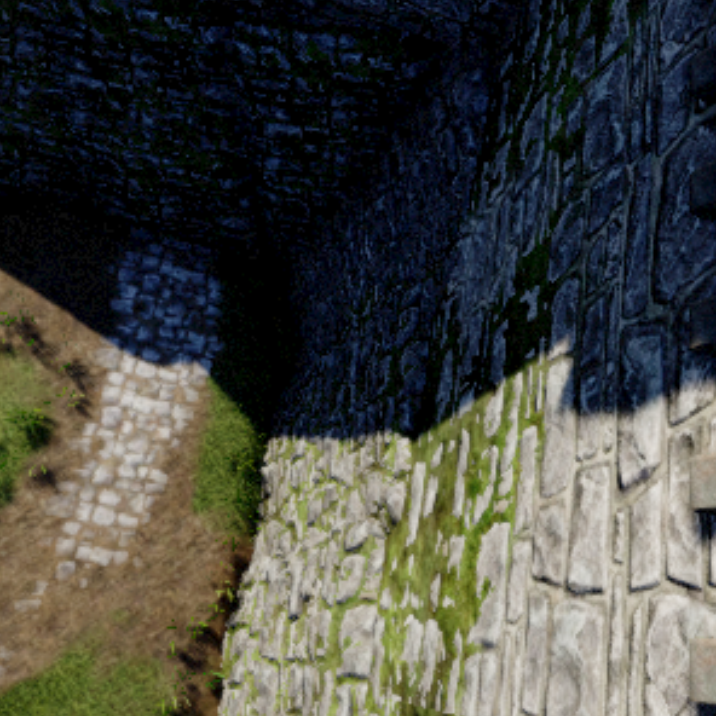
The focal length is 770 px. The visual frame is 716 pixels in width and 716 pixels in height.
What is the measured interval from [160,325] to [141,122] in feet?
12.8

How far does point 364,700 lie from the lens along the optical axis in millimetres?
9920

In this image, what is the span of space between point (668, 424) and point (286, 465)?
10.2 meters

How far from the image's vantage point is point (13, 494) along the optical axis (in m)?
14.4

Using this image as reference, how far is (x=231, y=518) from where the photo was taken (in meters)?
15.1

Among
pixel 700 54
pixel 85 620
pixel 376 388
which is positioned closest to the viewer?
pixel 700 54

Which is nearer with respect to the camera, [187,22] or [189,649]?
[187,22]

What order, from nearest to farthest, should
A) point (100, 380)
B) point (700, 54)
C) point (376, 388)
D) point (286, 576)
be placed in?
point (700, 54) < point (376, 388) < point (286, 576) < point (100, 380)

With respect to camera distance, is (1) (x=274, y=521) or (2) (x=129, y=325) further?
(2) (x=129, y=325)

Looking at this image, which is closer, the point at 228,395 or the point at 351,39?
the point at 351,39

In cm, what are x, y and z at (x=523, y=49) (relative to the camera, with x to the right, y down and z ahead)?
(223, -408, 1002)

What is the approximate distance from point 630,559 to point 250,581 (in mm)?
10565

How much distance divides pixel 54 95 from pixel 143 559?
809 centimetres

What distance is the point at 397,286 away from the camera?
1234cm

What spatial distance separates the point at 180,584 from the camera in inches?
572

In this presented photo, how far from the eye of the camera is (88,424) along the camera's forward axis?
15033 millimetres

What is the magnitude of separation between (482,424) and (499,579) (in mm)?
1853

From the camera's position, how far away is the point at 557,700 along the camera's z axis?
5.43 m

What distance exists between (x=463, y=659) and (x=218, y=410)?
30.6ft

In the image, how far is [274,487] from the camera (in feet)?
48.4

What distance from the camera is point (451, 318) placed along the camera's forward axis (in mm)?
10282

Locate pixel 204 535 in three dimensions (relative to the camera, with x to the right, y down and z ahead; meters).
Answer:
(-2.68, 3.27, 14.87)

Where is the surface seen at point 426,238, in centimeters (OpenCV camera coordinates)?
(112, -183, 1188)
